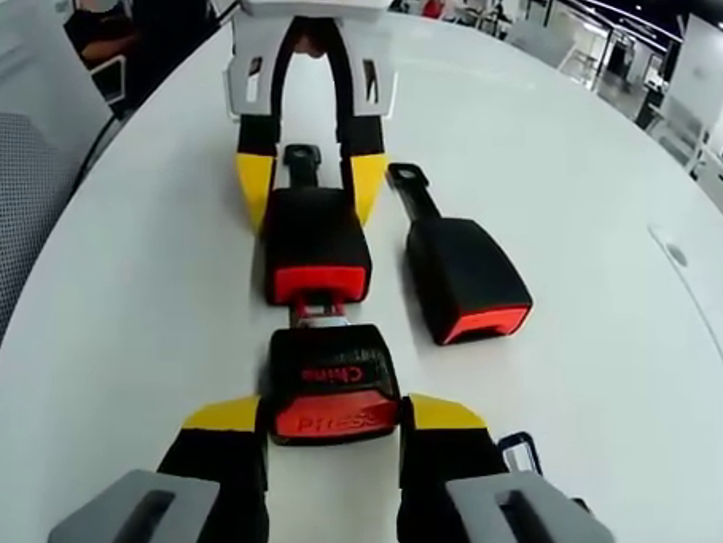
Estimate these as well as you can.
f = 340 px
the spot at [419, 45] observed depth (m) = 0.682
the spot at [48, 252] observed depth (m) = 0.157
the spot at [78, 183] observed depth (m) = 0.221
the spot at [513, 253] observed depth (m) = 0.226
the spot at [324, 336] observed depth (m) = 0.136
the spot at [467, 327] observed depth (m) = 0.155
